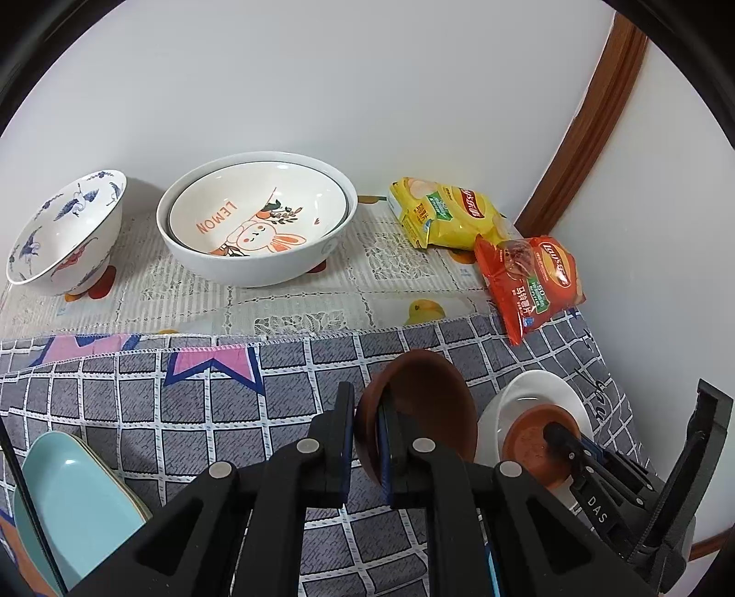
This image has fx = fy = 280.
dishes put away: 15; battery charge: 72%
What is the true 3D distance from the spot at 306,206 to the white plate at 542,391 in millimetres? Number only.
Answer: 308
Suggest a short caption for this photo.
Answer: Robot gripper over bowls and snacks
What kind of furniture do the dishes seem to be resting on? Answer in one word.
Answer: Table
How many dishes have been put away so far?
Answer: So far, 15 dishes have been put away.
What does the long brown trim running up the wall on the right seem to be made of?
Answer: It seems to be made of wood.
